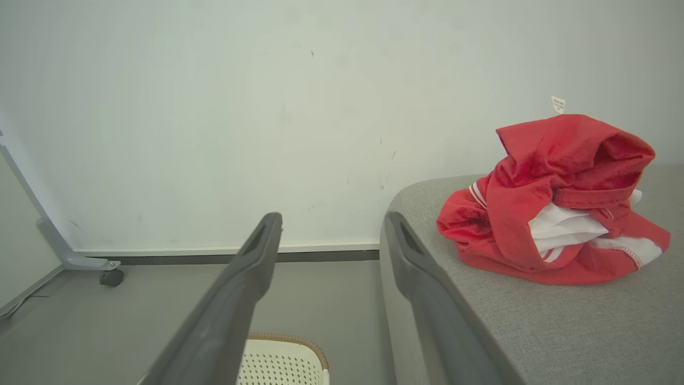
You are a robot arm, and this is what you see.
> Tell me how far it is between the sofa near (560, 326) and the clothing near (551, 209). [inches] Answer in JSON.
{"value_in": 4.5}
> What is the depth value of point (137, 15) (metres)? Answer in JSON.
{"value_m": 0.551}
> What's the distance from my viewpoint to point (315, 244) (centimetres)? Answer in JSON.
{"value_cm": 80.8}
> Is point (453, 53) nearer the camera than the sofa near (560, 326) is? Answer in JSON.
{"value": false}
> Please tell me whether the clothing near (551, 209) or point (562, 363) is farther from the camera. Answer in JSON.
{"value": "clothing near (551, 209)"}
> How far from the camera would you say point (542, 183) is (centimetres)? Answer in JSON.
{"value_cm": 25.8}
